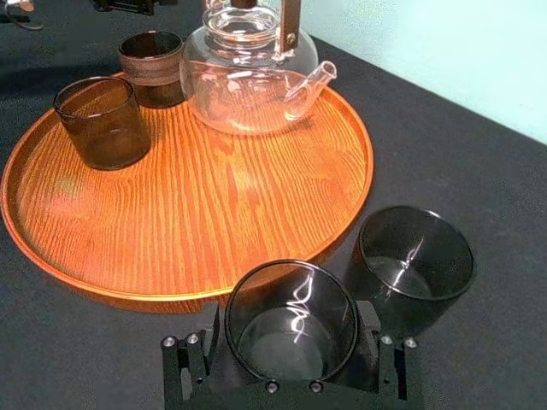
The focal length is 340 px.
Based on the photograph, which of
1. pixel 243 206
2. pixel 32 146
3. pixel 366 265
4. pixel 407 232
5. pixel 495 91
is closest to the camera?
pixel 366 265

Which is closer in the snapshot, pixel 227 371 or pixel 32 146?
pixel 227 371

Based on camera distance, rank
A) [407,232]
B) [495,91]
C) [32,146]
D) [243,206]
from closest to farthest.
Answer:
[407,232] → [243,206] → [32,146] → [495,91]

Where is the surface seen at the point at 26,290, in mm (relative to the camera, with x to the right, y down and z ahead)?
(-175, 57, 233)

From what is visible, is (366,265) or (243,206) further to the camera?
(243,206)

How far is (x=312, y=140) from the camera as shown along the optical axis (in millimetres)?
343

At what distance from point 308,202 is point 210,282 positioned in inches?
4.16

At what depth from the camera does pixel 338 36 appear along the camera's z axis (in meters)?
0.495

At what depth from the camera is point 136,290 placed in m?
0.230

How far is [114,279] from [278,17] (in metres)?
0.263

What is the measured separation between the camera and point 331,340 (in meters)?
0.189

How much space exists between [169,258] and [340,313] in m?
0.133

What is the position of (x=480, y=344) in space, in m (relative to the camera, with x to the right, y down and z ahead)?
(0.130, 0.085, 0.211)

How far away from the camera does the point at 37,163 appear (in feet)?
1.032

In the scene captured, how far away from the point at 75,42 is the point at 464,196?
563 mm

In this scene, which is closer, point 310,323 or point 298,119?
point 310,323

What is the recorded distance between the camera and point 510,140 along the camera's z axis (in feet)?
1.139

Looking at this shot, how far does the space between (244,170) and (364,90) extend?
205mm

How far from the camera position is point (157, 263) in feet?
0.805

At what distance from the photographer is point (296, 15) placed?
10.60 inches

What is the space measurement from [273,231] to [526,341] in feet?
0.602

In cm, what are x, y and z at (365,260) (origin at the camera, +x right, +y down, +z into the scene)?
(4.9, 2.7, 18.4)

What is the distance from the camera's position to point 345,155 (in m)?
0.326
